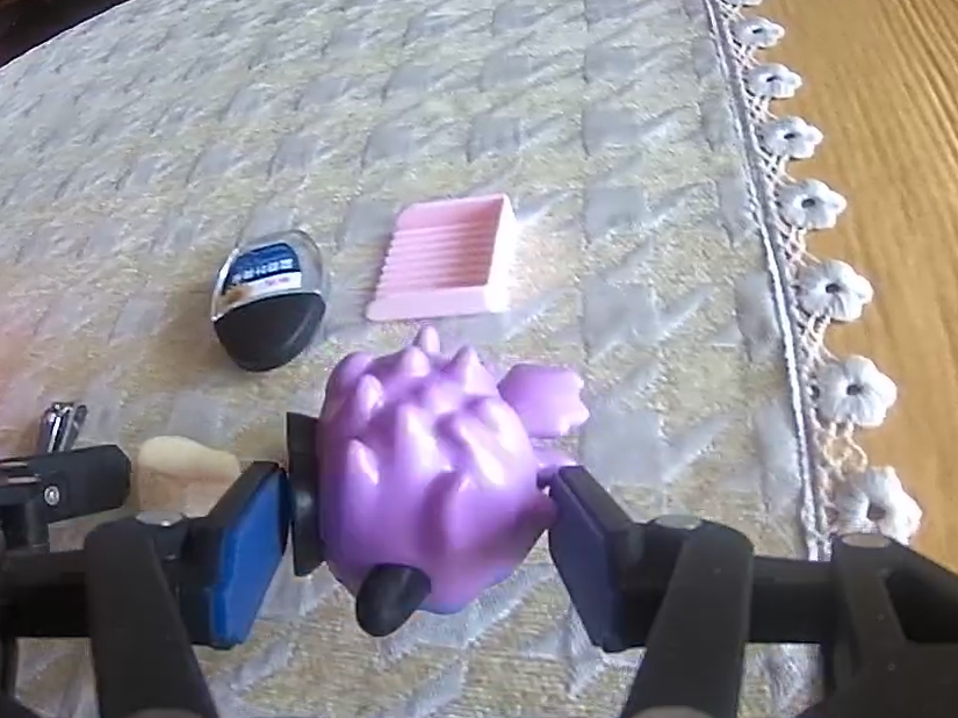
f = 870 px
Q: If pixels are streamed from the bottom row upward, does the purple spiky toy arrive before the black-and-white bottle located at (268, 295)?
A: Yes
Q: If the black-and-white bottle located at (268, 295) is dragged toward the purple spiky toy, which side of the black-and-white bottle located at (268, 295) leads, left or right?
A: Right
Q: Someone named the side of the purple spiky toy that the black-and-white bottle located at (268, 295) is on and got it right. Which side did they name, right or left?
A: Left
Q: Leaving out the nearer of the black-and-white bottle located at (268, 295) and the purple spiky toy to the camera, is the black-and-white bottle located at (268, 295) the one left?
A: Yes
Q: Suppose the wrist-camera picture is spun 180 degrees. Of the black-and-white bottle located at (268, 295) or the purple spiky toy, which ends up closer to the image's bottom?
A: The black-and-white bottle
